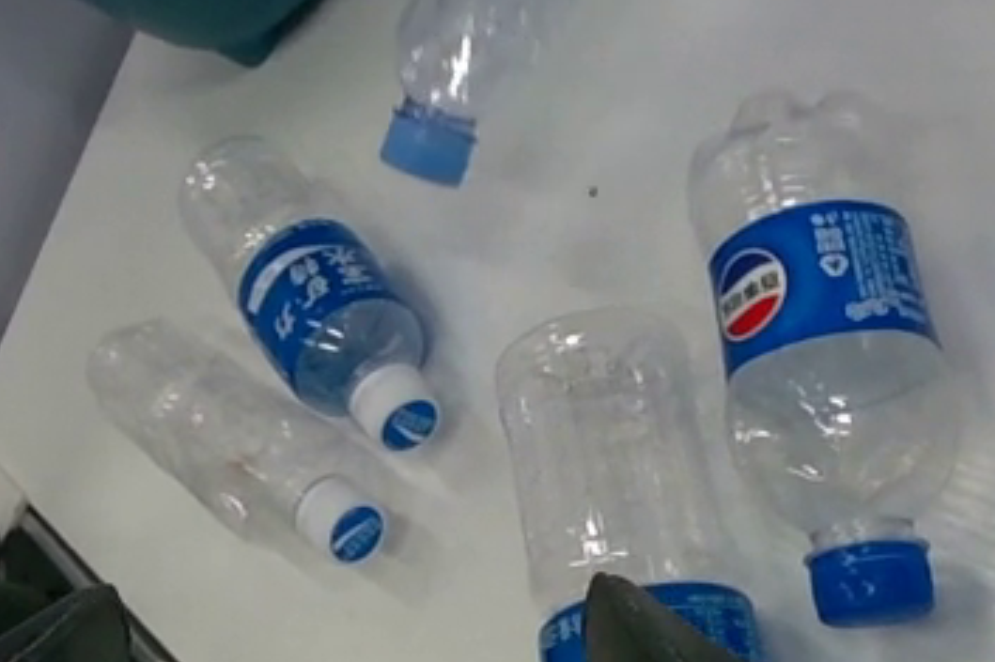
(1) In a horizontally flipped copy of this image, which side of the labelled bottle at (x=266, y=466) would the blue cap at (x=869, y=584) be on, right or left?
Solution: Left
(2) If you stood in front of the camera looking at it, would the blue cap at (x=869, y=584) be on your right?
Solution: No
(3) Does the labelled bottle at (x=266, y=466) fail to be nearer the lens than the blue cap at (x=869, y=584)?
Solution: Yes
(4) If I tell someone to run a cable straight from the camera to one object, which needs less cable, the blue cap at (x=869, y=584) or the labelled bottle at (x=266, y=466)?
Solution: The blue cap
(5) If claim one is that the blue cap at (x=869, y=584) is narrower than the labelled bottle at (x=266, y=466) and claim two is that the blue cap at (x=869, y=584) is wider than the labelled bottle at (x=266, y=466), which is accurate, claim two or claim one?
Solution: Claim one
(6) The left gripper takes the blue cap at (x=869, y=584) and the right gripper takes the labelled bottle at (x=266, y=466), both held across their width. Which gripper is opened further, right arm or left arm?
Solution: Right arm
